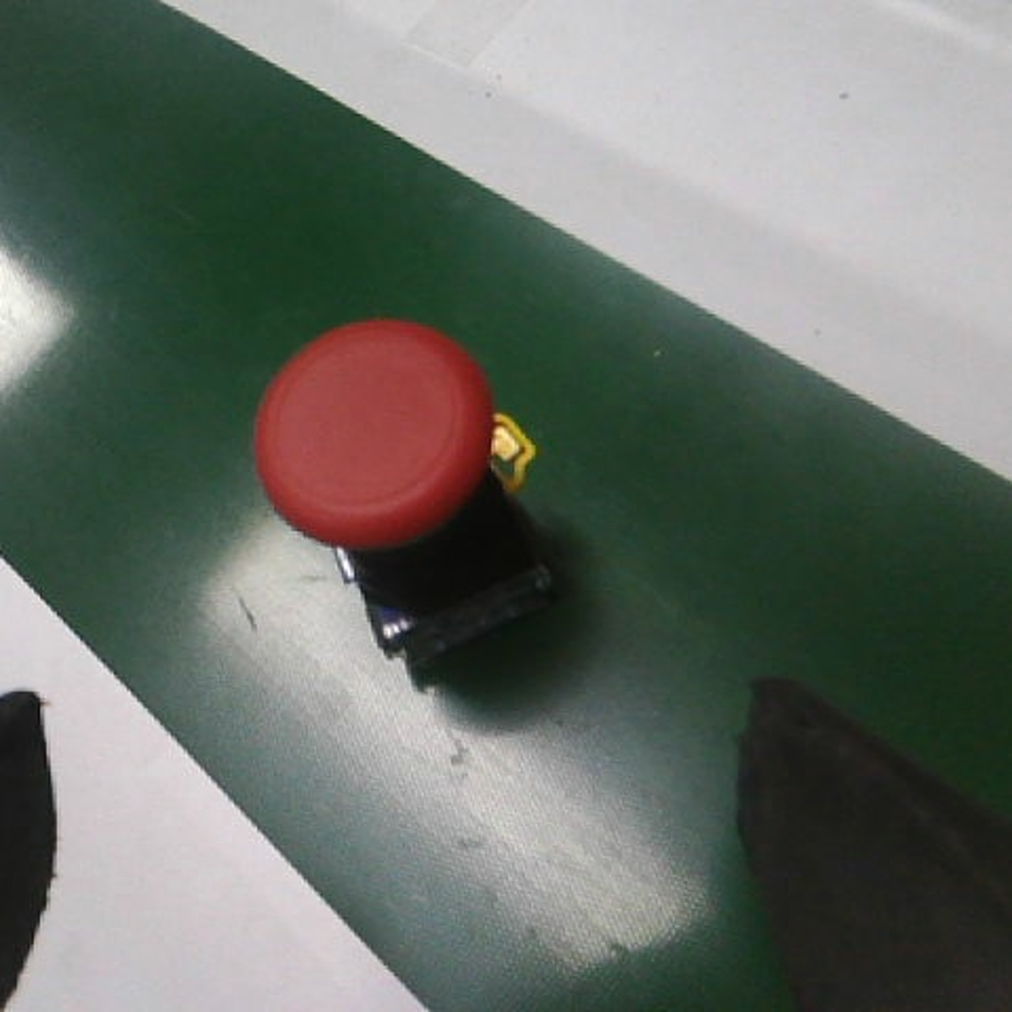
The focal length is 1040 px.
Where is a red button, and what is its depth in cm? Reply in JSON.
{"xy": [374, 422], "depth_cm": 15.5}
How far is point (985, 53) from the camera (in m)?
0.330
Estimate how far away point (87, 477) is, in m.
0.253
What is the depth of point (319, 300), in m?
0.260
